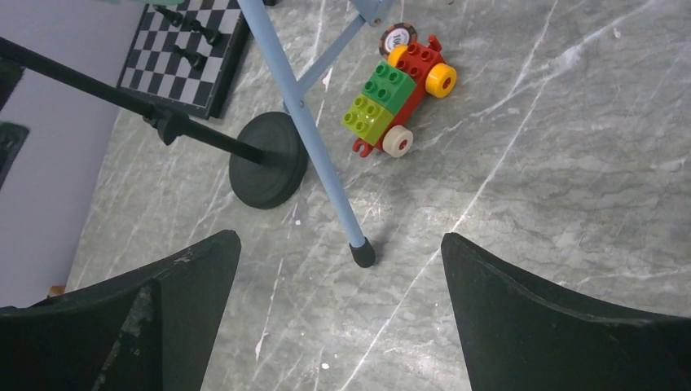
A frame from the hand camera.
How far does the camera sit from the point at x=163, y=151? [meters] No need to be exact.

0.55 meters

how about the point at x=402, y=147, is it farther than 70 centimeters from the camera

no

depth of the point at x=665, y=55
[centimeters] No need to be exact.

23 centimeters

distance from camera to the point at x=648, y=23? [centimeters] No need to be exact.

24 centimeters

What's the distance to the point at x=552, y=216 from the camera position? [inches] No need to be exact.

10 inches

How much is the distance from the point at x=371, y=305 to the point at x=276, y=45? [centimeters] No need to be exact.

22 centimeters

